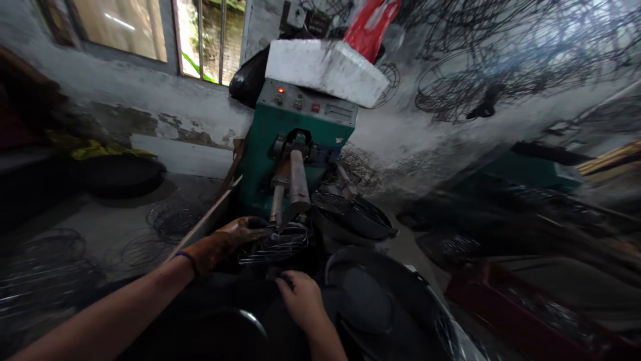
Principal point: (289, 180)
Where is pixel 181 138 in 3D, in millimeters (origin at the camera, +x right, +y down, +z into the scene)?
(-863, -446, 1250)

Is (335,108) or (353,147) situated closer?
(335,108)

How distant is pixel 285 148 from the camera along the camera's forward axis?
533 mm

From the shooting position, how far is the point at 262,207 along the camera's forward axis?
0.898 m

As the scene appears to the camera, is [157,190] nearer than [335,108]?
No

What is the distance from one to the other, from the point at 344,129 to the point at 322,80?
202mm

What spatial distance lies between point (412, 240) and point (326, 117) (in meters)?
1.914

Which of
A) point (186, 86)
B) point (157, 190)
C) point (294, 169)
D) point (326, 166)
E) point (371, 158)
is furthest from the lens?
point (371, 158)

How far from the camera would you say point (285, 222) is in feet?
1.178

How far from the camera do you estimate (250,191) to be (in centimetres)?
78.7

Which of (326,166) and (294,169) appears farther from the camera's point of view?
(326,166)

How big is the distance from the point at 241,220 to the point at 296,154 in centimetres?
30.1

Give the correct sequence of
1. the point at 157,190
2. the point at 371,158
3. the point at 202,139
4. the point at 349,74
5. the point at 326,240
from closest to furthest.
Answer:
the point at 349,74, the point at 326,240, the point at 157,190, the point at 202,139, the point at 371,158

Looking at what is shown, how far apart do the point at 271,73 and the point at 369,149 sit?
1164mm

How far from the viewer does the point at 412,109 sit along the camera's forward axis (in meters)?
1.211

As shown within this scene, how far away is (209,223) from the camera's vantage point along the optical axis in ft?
2.327

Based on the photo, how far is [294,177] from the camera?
35.6cm

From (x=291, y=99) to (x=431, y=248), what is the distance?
79.15 inches

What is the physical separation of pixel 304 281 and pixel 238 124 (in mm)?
1274

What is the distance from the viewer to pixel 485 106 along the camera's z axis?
913mm

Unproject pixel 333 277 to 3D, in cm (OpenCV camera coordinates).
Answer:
(18.4, 53.9, 65.1)

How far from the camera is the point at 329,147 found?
58.9cm

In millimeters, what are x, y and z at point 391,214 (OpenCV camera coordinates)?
(1242, 551, 1916)
